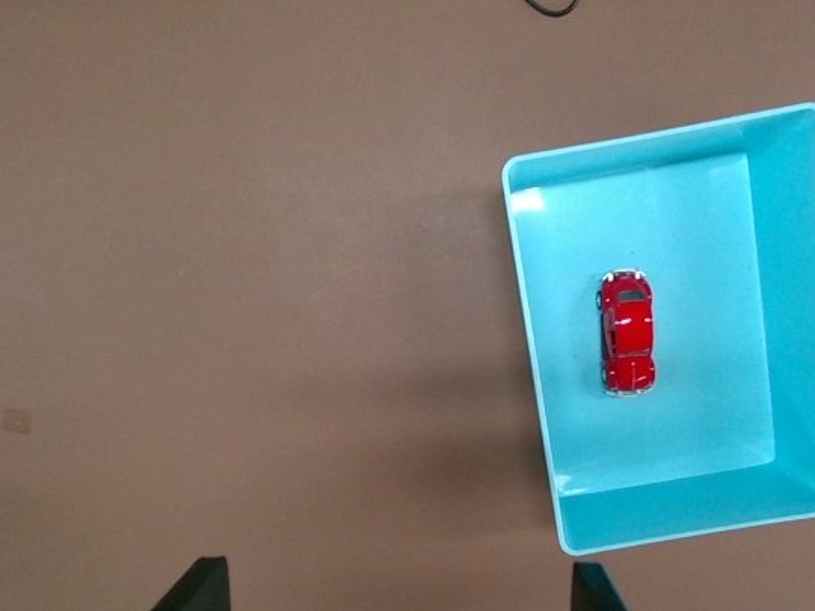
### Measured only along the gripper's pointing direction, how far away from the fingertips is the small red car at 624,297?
350mm

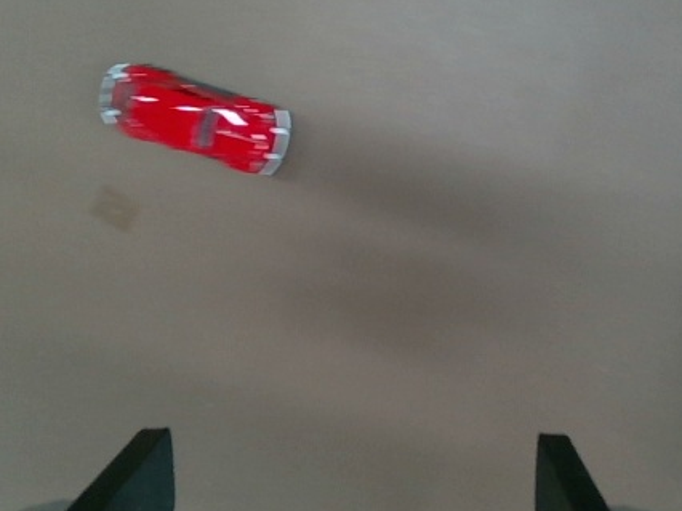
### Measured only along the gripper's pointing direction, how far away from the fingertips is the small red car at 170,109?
220mm

